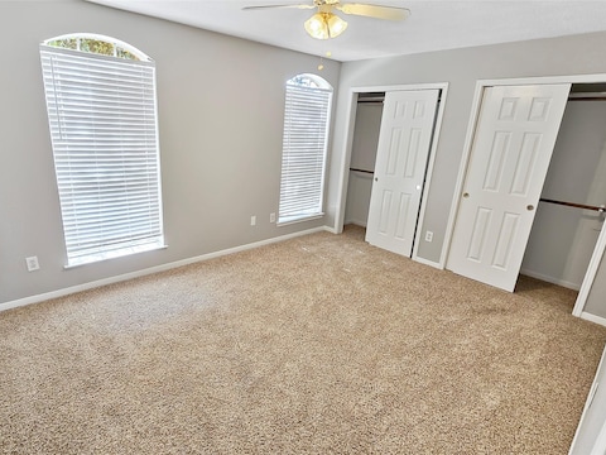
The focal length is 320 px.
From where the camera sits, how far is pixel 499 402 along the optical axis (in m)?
2.07

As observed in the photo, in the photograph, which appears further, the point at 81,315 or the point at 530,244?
the point at 530,244

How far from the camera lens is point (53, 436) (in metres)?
1.49

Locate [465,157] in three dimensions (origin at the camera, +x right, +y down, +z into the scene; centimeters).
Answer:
(170, -75, 365)

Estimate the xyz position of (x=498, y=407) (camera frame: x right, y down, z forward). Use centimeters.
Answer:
(113, 106, 203)

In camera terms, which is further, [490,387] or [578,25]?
[578,25]

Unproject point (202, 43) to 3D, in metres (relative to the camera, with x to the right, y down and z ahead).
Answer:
(-0.98, -1.76, 3.00)

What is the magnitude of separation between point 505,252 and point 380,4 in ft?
8.88

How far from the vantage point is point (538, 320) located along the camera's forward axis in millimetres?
3064

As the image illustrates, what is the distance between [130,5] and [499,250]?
410cm

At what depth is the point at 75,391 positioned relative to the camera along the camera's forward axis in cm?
175

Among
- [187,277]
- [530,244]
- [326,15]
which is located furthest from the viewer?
[530,244]

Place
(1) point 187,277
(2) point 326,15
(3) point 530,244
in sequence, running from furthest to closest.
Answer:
1. (3) point 530,244
2. (1) point 187,277
3. (2) point 326,15

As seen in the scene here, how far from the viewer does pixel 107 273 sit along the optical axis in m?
2.89

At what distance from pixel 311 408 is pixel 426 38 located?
128 inches

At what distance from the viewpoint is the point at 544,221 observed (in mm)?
3853

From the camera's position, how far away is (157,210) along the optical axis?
3113 millimetres

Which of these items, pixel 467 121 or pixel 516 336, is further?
pixel 467 121

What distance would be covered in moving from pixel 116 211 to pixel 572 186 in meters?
4.55

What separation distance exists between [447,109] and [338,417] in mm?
3275

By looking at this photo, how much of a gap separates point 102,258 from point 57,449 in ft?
5.65

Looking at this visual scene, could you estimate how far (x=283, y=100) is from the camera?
3.90m

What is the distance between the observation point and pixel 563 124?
357cm
